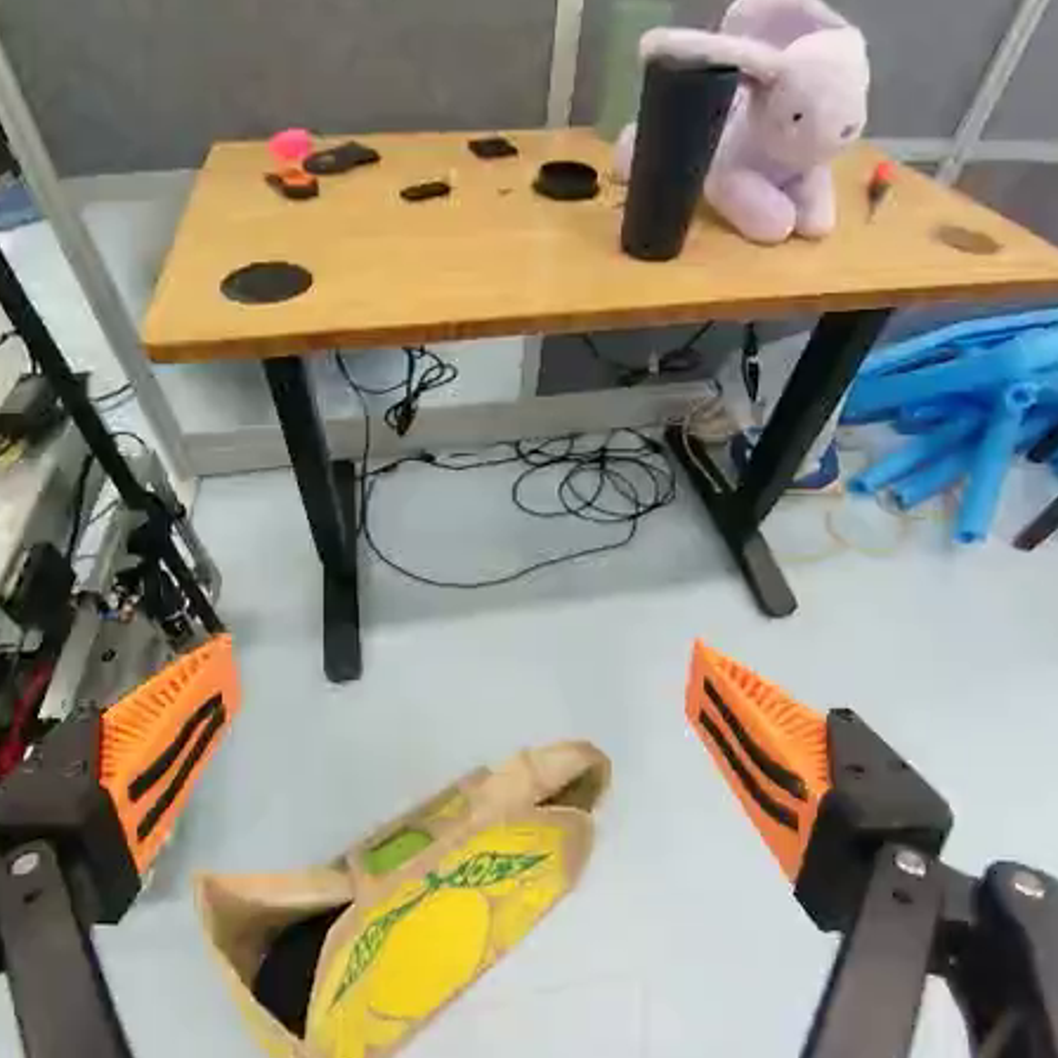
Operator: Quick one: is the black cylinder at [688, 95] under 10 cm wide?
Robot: Yes.
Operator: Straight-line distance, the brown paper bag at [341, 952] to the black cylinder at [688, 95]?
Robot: 86.8 cm.
